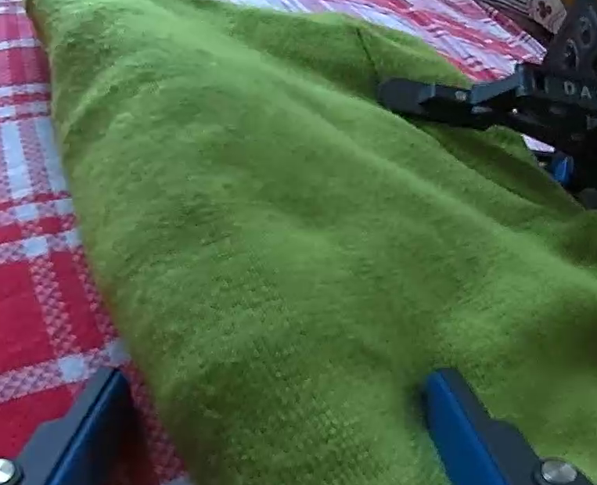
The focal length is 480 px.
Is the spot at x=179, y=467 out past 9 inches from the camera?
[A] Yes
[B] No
B
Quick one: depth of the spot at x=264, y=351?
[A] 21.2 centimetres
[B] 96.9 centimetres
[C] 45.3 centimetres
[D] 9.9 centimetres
D
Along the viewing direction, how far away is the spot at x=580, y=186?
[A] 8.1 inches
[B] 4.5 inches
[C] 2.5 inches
A
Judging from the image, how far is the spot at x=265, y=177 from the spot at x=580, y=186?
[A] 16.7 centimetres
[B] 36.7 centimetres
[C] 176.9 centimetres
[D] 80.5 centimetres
A
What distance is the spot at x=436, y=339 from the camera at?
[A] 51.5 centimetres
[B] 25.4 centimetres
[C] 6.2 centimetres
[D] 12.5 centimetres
D
